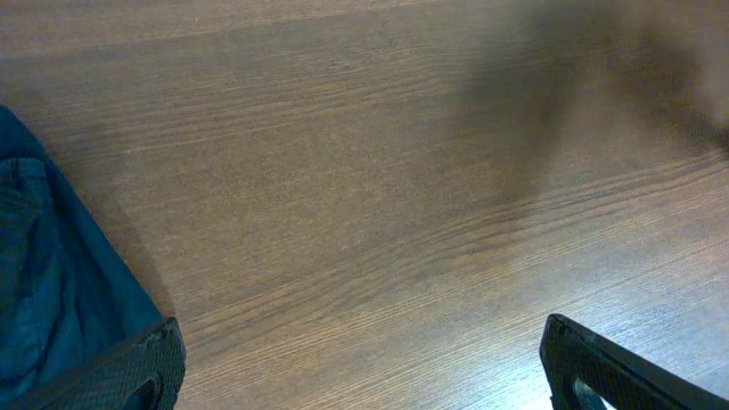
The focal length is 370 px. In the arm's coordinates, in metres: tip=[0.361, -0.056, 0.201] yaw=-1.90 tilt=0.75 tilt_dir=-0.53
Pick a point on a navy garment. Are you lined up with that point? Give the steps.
Navy garment: pixel (76, 305)
Spot straight below the gripper: (314, 317)
Gap right in the image: about -0.155 m
Gap up in the image: about 0.006 m
Image right, in the arm's axes = (cos(yaw), sin(yaw)) = (cos(-1.90), sin(-1.90)) = (-0.323, -0.946)
Image up, in the arm's axes = (-sin(yaw), cos(yaw)) = (0.946, -0.323)
Move = gap right * image right + gap up * image up = -0.155 * (-0.323, -0.946) + 0.006 * (0.946, -0.323) = (0.056, 0.145) m
New position = tip + move = (0.361, -0.056) + (0.056, 0.145) = (0.417, 0.089) m
Distance to move = sqrt(0.056^2 + 0.145^2) = 0.155 m
Lined up (within 0.02 m)? 0.155 >= 0.02, so no
